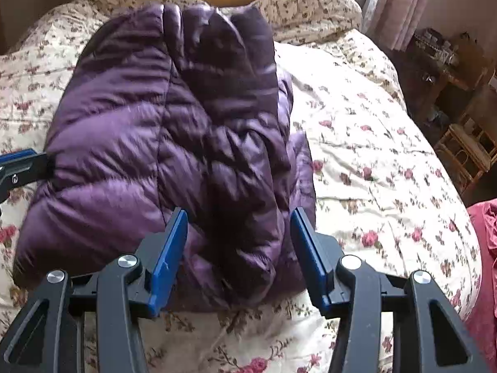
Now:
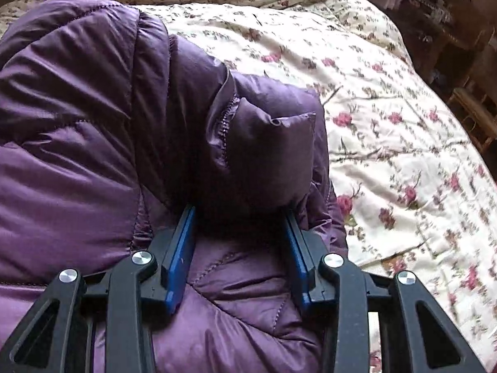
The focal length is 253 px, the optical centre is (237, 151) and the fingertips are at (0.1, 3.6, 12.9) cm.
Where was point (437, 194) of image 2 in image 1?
[390, 177]
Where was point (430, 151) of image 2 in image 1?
[390, 151]
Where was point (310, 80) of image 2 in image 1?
[307, 98]
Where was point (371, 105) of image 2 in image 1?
[349, 117]
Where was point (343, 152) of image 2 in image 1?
[321, 139]
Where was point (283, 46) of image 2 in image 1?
[293, 74]
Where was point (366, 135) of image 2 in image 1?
[340, 133]
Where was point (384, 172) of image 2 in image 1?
[348, 155]
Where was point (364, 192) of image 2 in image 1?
[331, 161]
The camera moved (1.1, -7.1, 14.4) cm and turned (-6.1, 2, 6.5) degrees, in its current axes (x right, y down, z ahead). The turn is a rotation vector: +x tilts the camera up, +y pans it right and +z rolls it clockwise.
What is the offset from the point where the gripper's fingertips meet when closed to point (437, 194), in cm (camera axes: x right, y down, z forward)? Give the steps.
Match in image 1: (390, 177)
Lens distortion: too large to triangulate
Depth ~ 20.7 cm
Right of the camera ~ 21.6 cm
Down from the camera ~ 4.6 cm
Offset = (right, down, depth) - fingertips = (21.6, 4.6, 20.7) - (0.1, 3.6, 12.9) = (21.5, 1.0, 7.8) cm
Between the fingers? no
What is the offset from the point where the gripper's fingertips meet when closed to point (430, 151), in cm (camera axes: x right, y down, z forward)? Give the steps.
Match in image 1: (390, 151)
Lens distortion: too large to triangulate
Depth ~ 24.4 cm
Right of the camera ~ 23.7 cm
Down from the camera ~ 0.0 cm
Offset = (right, down, depth) - fingertips = (23.7, 0.0, 24.4) - (0.1, 3.6, 12.9) = (23.6, -3.6, 11.5) cm
Between the fingers? no
